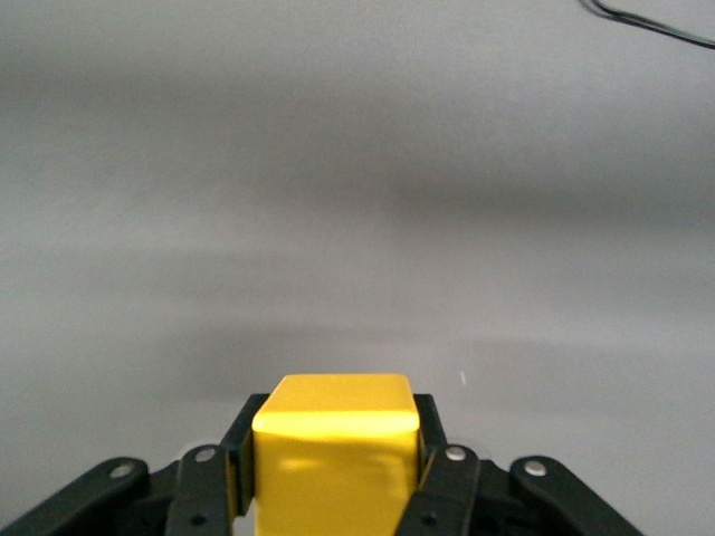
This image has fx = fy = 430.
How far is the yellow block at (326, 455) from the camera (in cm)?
12.7
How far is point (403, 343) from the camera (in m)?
0.330
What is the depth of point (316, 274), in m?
0.323
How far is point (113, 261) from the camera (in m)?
0.324
